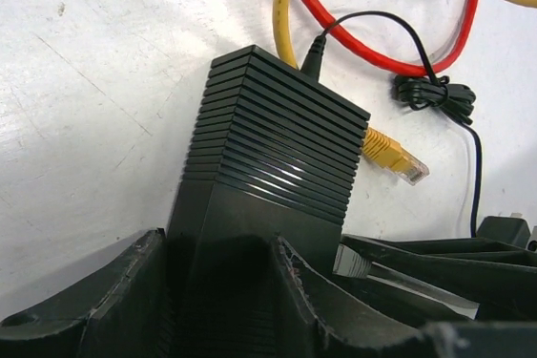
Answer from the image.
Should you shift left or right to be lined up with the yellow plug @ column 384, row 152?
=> right
